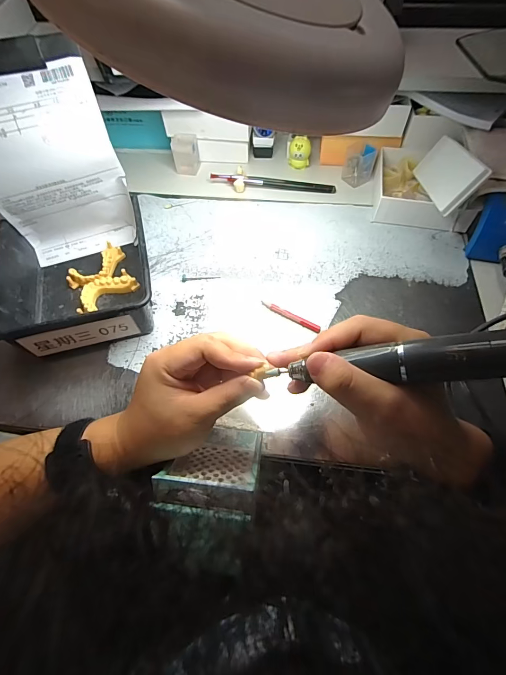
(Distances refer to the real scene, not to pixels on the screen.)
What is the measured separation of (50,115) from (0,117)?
49 mm

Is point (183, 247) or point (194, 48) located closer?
point (194, 48)

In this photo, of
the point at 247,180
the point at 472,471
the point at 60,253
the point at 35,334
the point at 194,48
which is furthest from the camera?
the point at 247,180

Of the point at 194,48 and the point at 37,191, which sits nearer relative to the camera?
the point at 194,48

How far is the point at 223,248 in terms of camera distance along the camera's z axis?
0.46 metres

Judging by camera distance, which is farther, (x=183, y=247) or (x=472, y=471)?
(x=183, y=247)

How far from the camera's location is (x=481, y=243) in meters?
0.42

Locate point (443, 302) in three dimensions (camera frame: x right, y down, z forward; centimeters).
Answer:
(22.8, -4.2, 40.5)

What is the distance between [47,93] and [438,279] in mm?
483

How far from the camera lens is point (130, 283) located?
416 mm

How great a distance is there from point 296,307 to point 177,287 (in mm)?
153

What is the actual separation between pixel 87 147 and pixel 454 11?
502mm

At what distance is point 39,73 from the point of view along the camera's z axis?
1.122ft

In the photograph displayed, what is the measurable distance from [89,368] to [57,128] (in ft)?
0.83

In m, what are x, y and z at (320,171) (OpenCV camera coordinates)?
(0.111, -0.272, 0.556)

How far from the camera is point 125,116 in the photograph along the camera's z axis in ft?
1.86

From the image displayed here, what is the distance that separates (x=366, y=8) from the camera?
8.03 inches

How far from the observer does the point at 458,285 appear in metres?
0.42

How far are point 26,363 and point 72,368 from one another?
0.05 m

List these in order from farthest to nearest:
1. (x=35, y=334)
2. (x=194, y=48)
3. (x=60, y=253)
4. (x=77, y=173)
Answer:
(x=60, y=253)
(x=77, y=173)
(x=35, y=334)
(x=194, y=48)

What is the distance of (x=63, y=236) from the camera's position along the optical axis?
0.45 metres

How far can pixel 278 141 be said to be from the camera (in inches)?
23.45

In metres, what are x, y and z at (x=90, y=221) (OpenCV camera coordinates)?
(-0.213, -0.152, 0.443)
